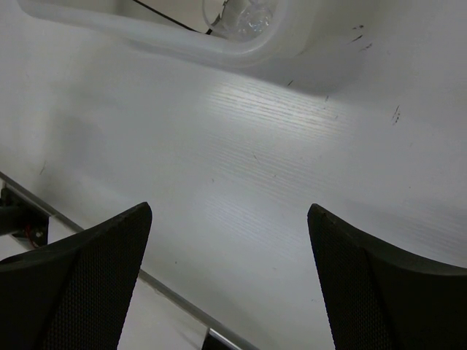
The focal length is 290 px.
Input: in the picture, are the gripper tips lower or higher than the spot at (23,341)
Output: higher
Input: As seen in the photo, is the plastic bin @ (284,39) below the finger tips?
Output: no
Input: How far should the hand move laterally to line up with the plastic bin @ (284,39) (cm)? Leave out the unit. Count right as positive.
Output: 3.8
